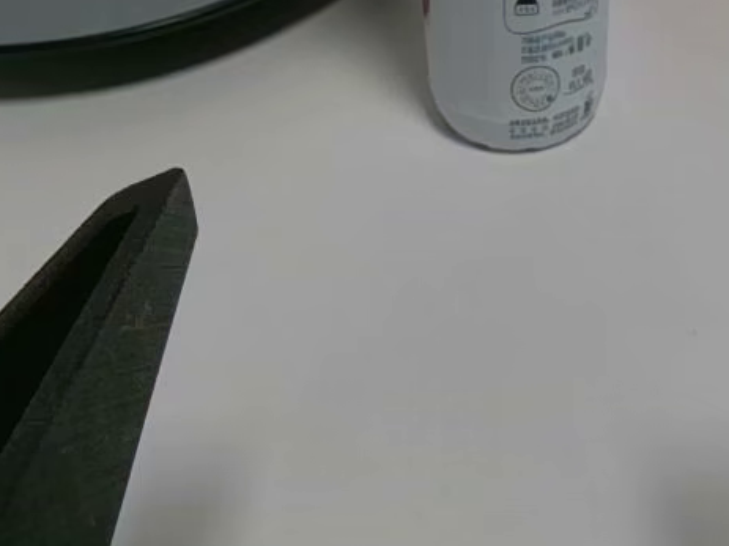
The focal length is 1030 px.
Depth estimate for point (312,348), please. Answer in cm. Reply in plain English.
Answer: Point (312,348) appears at a camera distance of 24.5 cm.
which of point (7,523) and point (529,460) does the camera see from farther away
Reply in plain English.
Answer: Out of point (7,523) and point (529,460), the one further from the camera is point (529,460).
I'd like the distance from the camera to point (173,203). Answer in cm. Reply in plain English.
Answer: The scene depth at point (173,203) is 12.3 cm.
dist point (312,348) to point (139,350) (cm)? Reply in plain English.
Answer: The segment joining point (312,348) and point (139,350) has a length of 13.3 cm.
